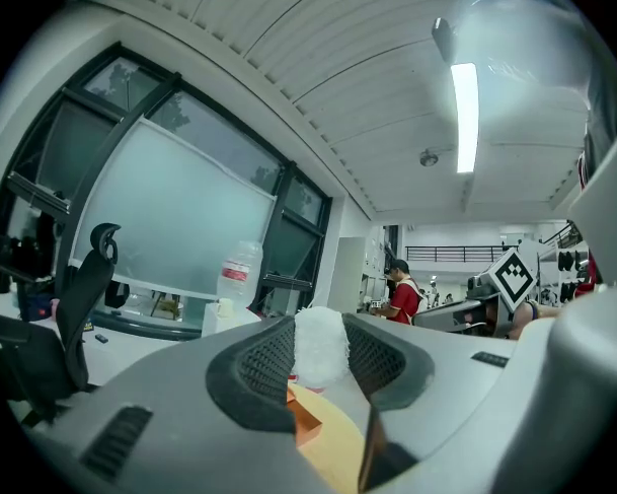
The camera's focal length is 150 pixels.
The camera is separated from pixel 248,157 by 1.49 meters.
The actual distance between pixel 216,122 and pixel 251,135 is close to 0.41 meters.
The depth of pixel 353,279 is 1.86 meters.
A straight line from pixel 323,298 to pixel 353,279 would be 0.49 meters long.
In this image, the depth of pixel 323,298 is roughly 2.01 meters.
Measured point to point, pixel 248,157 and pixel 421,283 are 9.77 meters apart.
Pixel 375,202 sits 2.82 meters from the camera.
